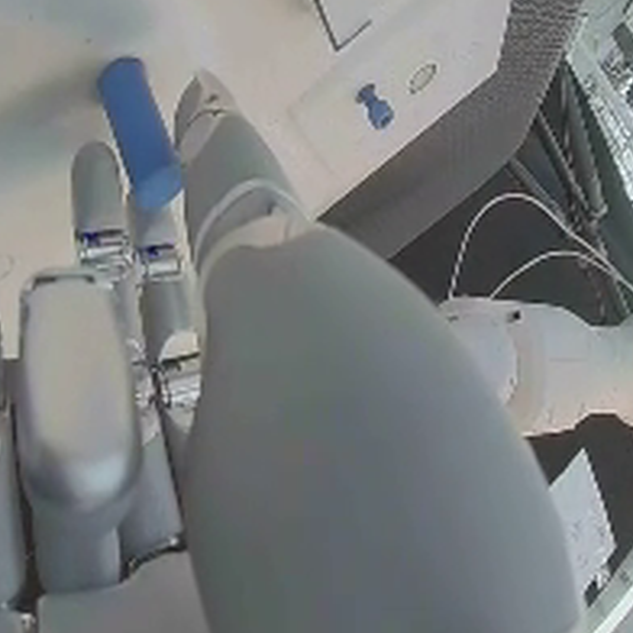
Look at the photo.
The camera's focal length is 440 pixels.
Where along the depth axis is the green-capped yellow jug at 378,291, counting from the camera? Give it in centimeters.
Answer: No green-capped yellow jug in this image
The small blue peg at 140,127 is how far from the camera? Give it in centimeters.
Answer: About 11.9 cm
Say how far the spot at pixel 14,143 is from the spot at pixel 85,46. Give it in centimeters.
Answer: About 4.2 cm
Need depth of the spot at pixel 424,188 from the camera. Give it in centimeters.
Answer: About 49.1 cm
